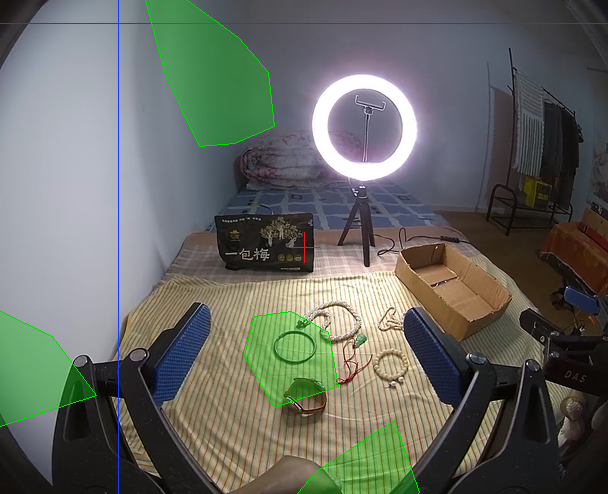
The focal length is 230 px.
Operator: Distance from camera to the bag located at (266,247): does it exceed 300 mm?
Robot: Yes
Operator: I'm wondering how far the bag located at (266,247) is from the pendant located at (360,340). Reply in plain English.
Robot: As the crow flies, the pendant located at (360,340) to the bag located at (266,247) is 302 mm.
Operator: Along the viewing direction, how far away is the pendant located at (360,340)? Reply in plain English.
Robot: The pendant located at (360,340) sits 368 mm from the camera.
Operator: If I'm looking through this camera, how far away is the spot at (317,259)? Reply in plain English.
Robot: Looking through the camera, the spot at (317,259) is about 621 mm away.
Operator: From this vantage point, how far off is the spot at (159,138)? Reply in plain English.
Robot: The camera sees the spot at (159,138) at a depth of 499 mm.
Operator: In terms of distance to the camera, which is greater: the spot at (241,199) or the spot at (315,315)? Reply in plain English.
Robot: Comparing the spot at (241,199) with the spot at (315,315), the object at greater depth is the spot at (241,199).
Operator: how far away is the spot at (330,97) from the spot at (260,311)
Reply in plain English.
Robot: The direct distance between the spot at (260,311) and the spot at (330,97) works out to 465 mm.
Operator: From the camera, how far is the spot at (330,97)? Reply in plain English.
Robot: The estimated depth of the spot at (330,97) from the camera is 432 mm.
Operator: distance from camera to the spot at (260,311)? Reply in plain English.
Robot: Along the camera's viewing axis, the spot at (260,311) is 444 mm out.
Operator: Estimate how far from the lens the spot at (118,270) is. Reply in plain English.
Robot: From where the picture was taken, the spot at (118,270) is about 366 mm away.
